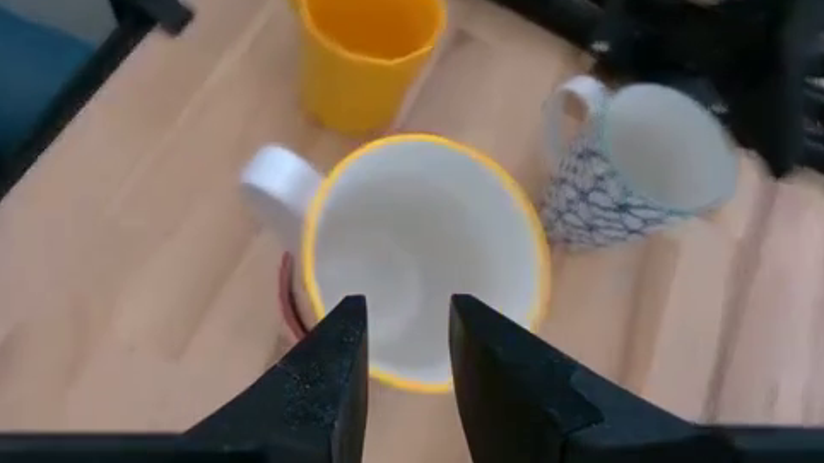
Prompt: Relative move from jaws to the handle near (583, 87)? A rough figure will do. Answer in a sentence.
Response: The arm brings its fingertips to the handle near (583, 87) by translating the gripper 125 mm to the right, 13 mm up and 247 mm forward.

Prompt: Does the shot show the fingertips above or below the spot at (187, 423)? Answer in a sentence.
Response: In the shot, the fingertips are above the spot at (187, 423).

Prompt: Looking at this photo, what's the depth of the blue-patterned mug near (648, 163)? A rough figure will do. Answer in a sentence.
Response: The depth at the blue-patterned mug near (648, 163) is 339 mm.

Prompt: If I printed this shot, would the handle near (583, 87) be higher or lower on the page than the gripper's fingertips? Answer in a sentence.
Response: The handle near (583, 87) is higher in the shot.

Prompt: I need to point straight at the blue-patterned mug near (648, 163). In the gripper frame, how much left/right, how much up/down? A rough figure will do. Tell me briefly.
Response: It's 167 mm to the right and 31 mm down.

